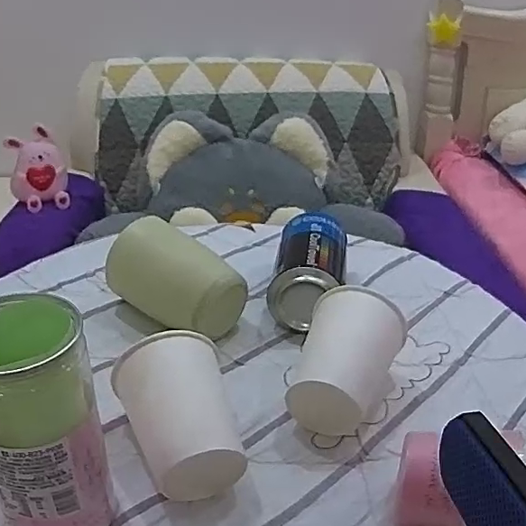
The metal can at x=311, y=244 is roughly 58 mm across.
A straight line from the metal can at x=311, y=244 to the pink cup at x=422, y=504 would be 252 mm long.
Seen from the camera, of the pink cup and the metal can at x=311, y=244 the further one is the metal can.
